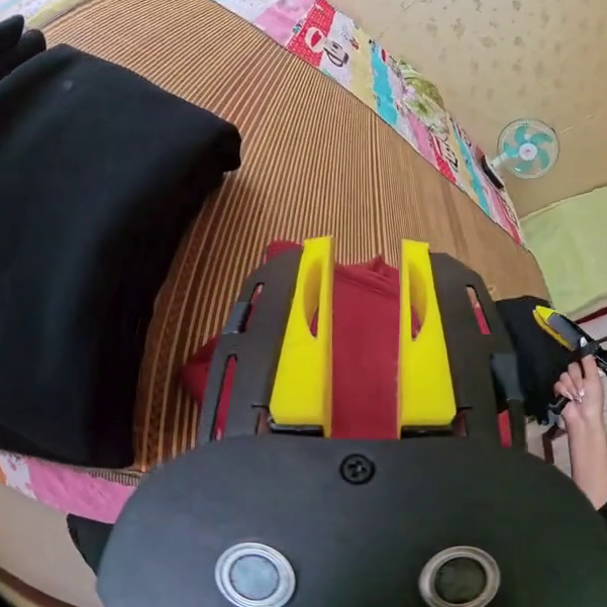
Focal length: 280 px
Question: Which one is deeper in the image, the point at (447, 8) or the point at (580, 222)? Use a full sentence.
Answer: Between the point at (580, 222) and the point at (447, 8), the more distant from the lens is the point at (580, 222).

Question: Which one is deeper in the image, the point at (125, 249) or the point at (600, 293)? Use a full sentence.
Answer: Between the point at (600, 293) and the point at (125, 249), the more distant from the lens is the point at (600, 293).

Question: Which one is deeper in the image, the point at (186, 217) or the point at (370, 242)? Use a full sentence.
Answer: Between the point at (370, 242) and the point at (186, 217), the more distant from the lens is the point at (370, 242).

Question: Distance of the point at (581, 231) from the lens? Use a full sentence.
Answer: The picture puts the point at (581, 231) at a depth of 149.7 cm.

